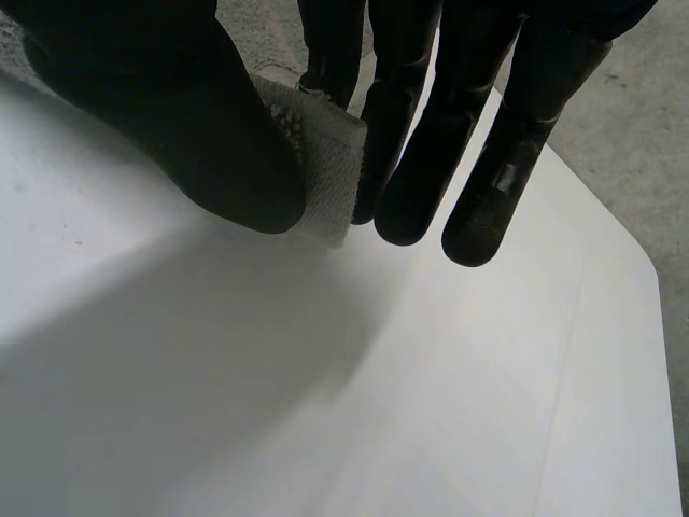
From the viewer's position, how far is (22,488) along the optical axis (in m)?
0.110

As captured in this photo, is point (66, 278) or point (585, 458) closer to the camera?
point (66, 278)

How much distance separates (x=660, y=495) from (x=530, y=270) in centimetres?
17.1

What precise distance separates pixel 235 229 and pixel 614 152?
1.883 ft

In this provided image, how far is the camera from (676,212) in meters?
0.561

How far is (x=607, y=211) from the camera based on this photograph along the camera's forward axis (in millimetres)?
590

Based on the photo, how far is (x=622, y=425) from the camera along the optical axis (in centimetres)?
29.7

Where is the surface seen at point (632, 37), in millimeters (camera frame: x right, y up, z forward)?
(353, 263, 508)

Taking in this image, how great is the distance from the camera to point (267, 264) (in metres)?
0.195

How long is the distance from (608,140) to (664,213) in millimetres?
125

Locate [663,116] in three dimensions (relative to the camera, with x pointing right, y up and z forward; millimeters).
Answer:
(404, 173, 525)

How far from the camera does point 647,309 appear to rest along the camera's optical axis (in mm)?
463

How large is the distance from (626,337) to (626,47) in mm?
366

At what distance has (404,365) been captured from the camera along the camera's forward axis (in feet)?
0.677

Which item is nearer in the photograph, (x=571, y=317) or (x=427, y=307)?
(x=427, y=307)

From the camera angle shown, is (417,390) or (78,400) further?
(417,390)

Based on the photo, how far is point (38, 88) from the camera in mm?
177
